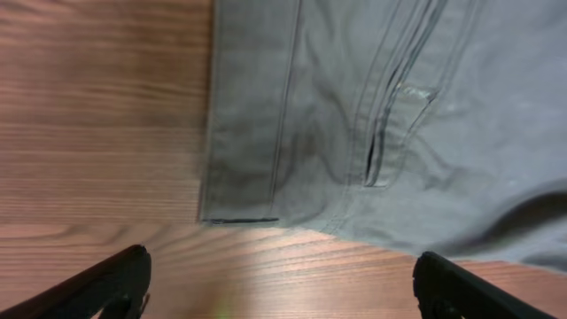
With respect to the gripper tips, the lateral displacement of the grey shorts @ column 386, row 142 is 0.068 m to the right.
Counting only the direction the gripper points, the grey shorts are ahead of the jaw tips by 0.105 m.
